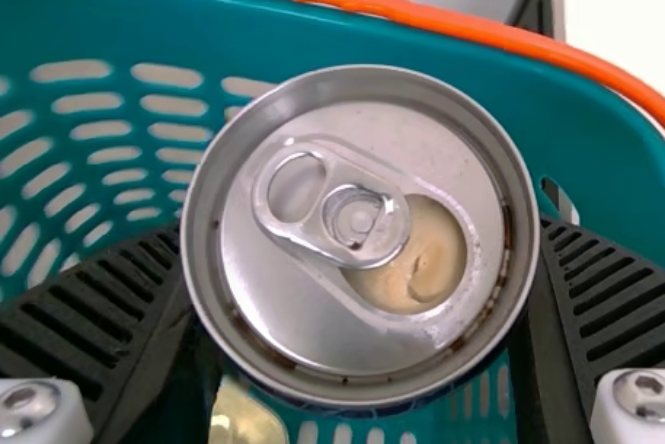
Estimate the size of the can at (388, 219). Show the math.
Real size ≈ 6.2 cm
Endpoints: (213, 337), (509, 139)
Apparent size = √((509 - 213)² + (337 - 139)²) = 356 px
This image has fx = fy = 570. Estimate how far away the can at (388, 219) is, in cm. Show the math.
Depth = focal length · real size / apparent size = 570 · 6.2 / 356 = 9.9 cm
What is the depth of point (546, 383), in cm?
8.0
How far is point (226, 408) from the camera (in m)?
0.254
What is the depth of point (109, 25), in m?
0.202
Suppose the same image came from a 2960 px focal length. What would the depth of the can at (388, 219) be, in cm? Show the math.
Depth = focal length · real size / apparent size = 2960 · 6.2 / 356 = 51.6 cm
